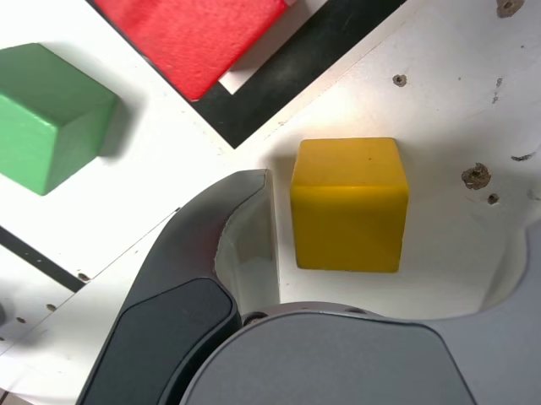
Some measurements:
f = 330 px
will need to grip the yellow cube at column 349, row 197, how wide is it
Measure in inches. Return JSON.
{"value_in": 1.5}
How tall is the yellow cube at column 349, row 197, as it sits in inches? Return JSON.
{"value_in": 1.6}
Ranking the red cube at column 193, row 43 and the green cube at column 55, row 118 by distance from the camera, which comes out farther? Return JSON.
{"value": "green cube"}
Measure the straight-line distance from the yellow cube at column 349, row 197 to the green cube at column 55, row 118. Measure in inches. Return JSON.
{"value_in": 4.4}
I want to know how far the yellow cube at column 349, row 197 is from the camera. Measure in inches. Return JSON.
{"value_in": 4.4}
